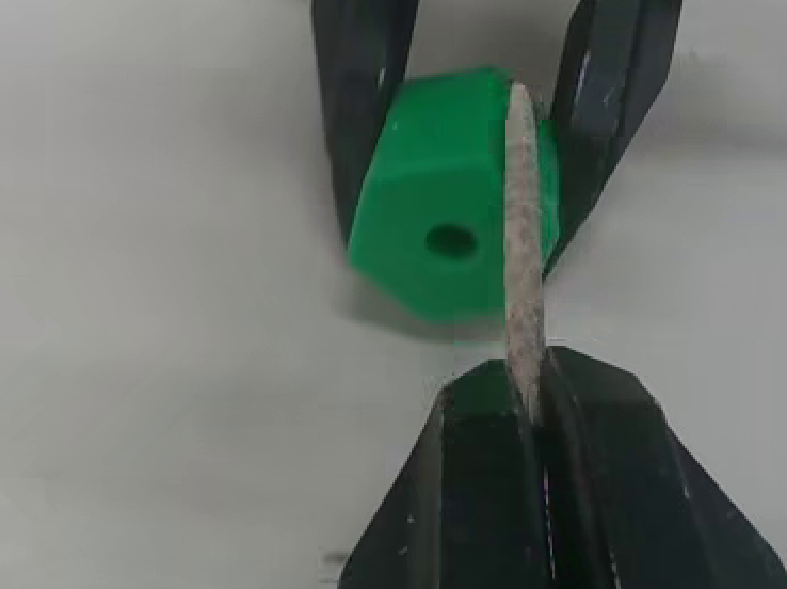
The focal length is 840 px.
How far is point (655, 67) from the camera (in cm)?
13.8
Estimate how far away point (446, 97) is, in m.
0.134
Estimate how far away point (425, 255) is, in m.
0.131
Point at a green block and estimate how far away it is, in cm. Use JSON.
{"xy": [427, 212], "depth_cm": 12.6}
